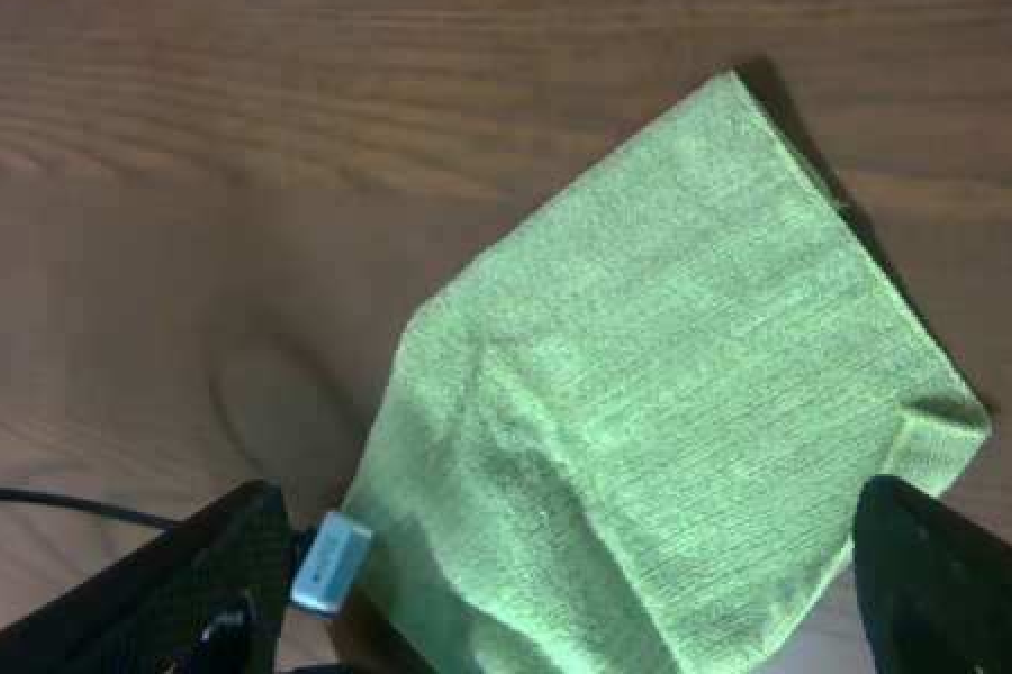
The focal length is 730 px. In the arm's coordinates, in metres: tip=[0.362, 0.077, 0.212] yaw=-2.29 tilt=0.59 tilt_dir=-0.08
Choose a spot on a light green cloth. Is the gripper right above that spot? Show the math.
Light green cloth: at (671, 369)
Spot straight below the gripper: (765, 371)
Offset right in the image: about -0.039 m
Offset up in the image: about -0.001 m
Image right, in the arm's axes = (cos(yaw), sin(yaw)) = (cos(-2.29), sin(-2.29)) = (-0.659, -0.752)
Image up, in the arm's axes = (-sin(yaw), cos(yaw)) = (0.752, -0.659)
Move = offset right * image right + offset up * image up = -0.039 * (-0.659, -0.752) + (-0.001) * (0.752, -0.659) = (0.025, 0.030) m
Target = tip + move = (0.362, 0.077) + (0.025, 0.030) = (0.387, 0.107) m
Length of the move = sqrt(0.025^2 + 0.030^2) = 0.039 m
Lined up (within 0.02 m)? 0.039 >= 0.02, so no
